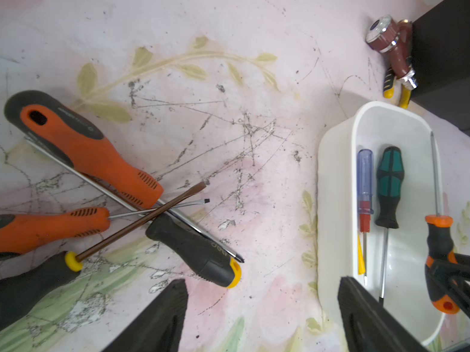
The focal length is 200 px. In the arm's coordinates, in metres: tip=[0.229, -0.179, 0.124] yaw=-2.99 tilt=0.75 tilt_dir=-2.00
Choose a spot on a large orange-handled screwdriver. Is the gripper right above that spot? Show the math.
Large orange-handled screwdriver: pixel (69, 135)
Going straight down, the gripper lands at: (217, 252)
Gap right in the picture: about -0.099 m
Gap up in the picture: about 0.079 m
Picture right, in the arm's axes = (cos(yaw), sin(yaw)) = (cos(-2.99), sin(-2.99)) = (-0.989, -0.151)
Picture up, in the arm's axes = (-sin(yaw), cos(yaw)) = (0.151, -0.989)
Move = gap right * picture right + gap up * picture up = -0.099 * (-0.989, -0.151) + 0.079 * (0.151, -0.989) = (0.110, -0.063) m
Target = tip + move = (0.229, -0.179) + (0.110, -0.063) = (0.339, -0.242) m
Length of the move = sqrt(0.110^2 + (-0.063)^2) = 0.127 m
Lined up (within 0.02 m)? 0.127 >= 0.02, so no
